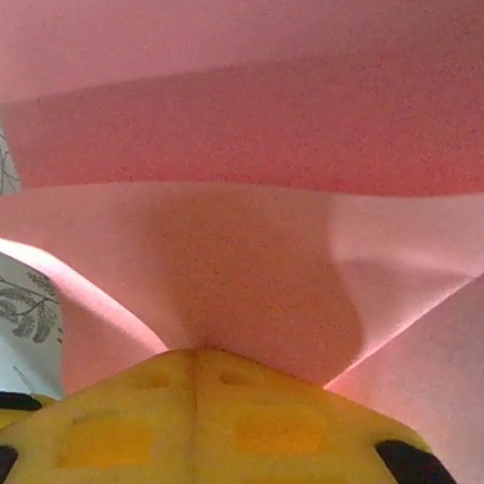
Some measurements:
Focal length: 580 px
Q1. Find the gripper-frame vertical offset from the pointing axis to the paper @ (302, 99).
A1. up by 2.0 in

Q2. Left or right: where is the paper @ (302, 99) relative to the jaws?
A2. right

